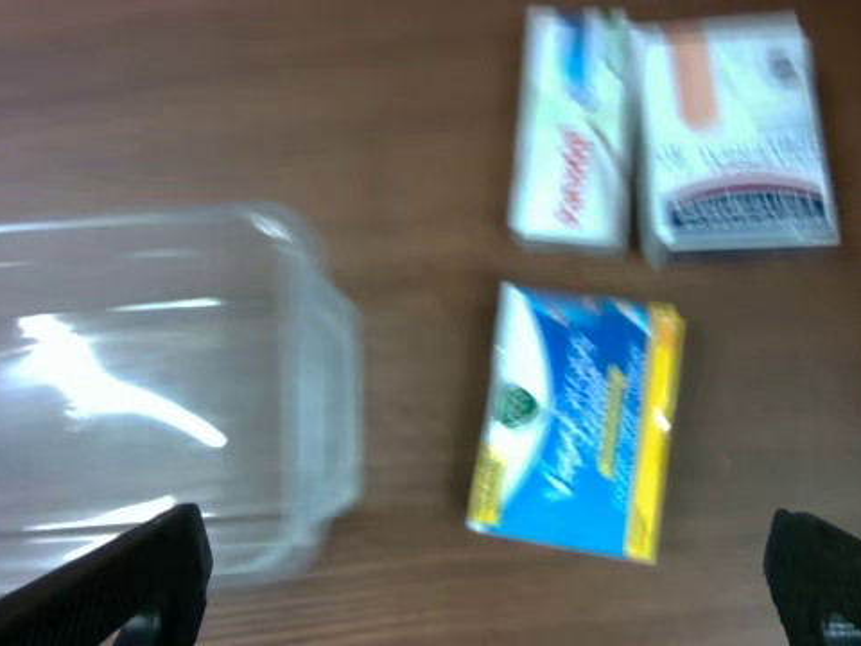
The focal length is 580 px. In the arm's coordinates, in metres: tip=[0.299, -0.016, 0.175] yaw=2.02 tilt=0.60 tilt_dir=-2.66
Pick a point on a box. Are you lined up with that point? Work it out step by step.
Box: pixel (569, 483)
Spot straight below the gripper: (510, 463)
Error right in the picture ~ 0.025 m
Error up in the picture ~ -0.008 m
Picture right, in the arm's axes = (cos(yaw), sin(yaw)) = (cos(2.02), sin(2.02)) = (-0.434, 0.901)
Picture up, in the arm's axes = (-sin(yaw), cos(yaw)) = (-0.901, -0.434)
Move = error right * picture right + error up * picture up = 0.025 * (-0.434, 0.901) + (-0.008) * (-0.901, -0.434) = (-0.004, 0.026) m
Target = tip + move = (0.299, -0.016) + (-0.004, 0.026) = (0.295, 0.010) m
Distance to move = sqrt((-0.004)**2 + 0.026**2) = 0.026 m
Lined up (within 0.02 m)? 0.026 >= 0.02, so no
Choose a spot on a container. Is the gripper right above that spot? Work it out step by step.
Container: pixel (146, 349)
Spot straight below the gripper: (510, 463)
Error right in the picture ~ -0.191 m
Error up in the picture ~ 0.053 m
Picture right, in the arm's axes = (cos(yaw), sin(yaw)) = (cos(2.02), sin(2.02)) = (-0.434, 0.901)
Picture up, in the arm's axes = (-sin(yaw), cos(yaw)) = (-0.901, -0.434)
Move = error right * picture right + error up * picture up = -0.191 * (-0.434, 0.901) + 0.053 * (-0.901, -0.434) = (0.035, -0.195) m
Target = tip + move = (0.299, -0.016) + (0.035, -0.195) = (0.334, -0.211) m
Distance to move = sqrt(0.035**2 + (-0.195)**2) = 0.198 m
Lined up (within 0.02 m)? 0.198 >= 0.02, so no
